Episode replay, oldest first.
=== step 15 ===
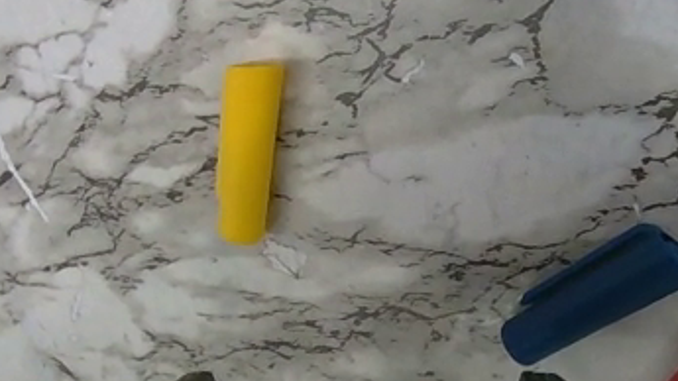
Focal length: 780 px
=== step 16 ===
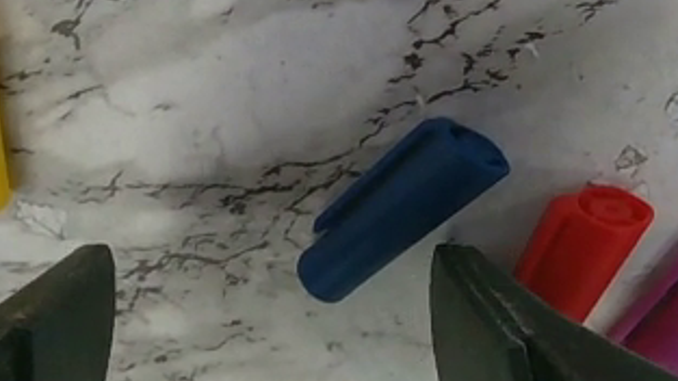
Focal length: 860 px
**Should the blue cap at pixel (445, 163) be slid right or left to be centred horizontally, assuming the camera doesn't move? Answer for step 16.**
left

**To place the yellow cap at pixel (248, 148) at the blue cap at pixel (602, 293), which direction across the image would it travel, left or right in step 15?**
right

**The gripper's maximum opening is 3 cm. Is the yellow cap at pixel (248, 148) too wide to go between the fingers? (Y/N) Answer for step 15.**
N

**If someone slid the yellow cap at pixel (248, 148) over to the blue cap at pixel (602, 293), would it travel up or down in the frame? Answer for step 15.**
down

